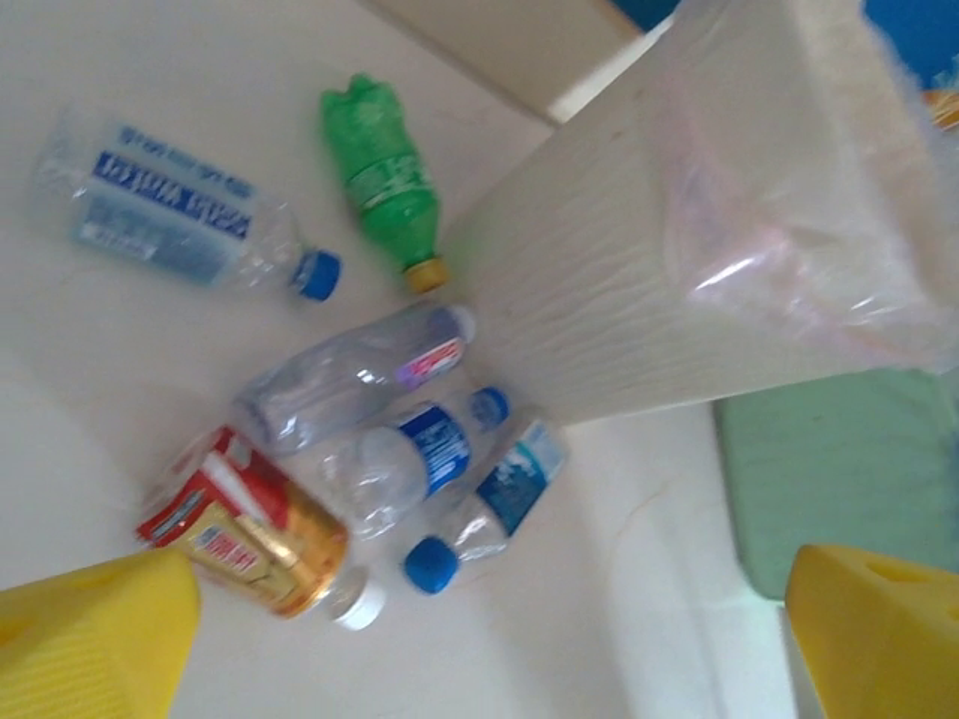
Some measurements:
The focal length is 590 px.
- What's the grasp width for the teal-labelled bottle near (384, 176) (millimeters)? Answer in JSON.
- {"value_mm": 58}
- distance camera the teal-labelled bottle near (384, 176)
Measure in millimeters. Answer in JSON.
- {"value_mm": 410}
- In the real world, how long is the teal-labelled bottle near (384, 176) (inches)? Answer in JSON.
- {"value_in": 6.1}
